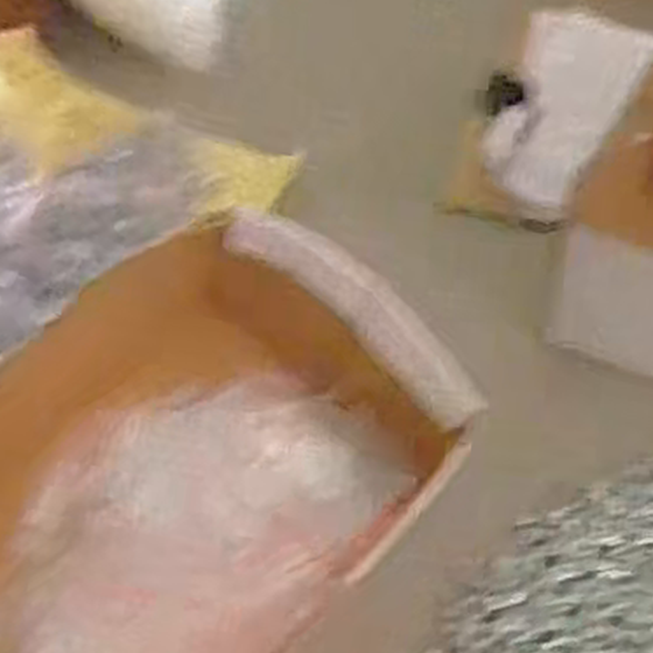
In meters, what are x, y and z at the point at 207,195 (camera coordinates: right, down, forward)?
(-0.071, -0.077, 0.667)

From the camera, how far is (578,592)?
45.7cm

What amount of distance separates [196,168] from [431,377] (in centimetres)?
26.4

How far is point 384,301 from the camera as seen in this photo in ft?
1.592

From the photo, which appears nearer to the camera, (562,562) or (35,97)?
(562,562)

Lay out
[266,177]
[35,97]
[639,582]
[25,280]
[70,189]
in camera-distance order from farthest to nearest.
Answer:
[35,97] → [266,177] → [70,189] → [25,280] → [639,582]

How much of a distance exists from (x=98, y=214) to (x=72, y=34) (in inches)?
9.73

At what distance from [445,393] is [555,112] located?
0.304 m

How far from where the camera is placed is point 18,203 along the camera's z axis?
1.804ft

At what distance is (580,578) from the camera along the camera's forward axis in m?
0.462

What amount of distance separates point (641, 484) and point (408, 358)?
0.441 feet

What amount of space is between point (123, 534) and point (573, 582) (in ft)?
0.662

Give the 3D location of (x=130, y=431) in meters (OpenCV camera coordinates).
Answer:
(-0.090, 0.049, 0.498)

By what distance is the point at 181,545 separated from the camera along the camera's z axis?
471 millimetres

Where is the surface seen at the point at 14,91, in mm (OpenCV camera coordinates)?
(-196, -145, 721)

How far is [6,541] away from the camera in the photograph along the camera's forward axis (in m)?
0.456

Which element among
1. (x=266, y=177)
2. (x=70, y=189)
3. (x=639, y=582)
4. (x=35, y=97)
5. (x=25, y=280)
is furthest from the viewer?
(x=35, y=97)

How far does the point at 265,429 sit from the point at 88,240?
5.45 inches

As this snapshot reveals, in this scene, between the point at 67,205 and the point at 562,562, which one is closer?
the point at 562,562

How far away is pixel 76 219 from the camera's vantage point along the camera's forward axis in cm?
56.4

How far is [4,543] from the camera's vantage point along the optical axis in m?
0.455

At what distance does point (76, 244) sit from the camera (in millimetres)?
555

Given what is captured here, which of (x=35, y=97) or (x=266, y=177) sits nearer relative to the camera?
(x=266, y=177)
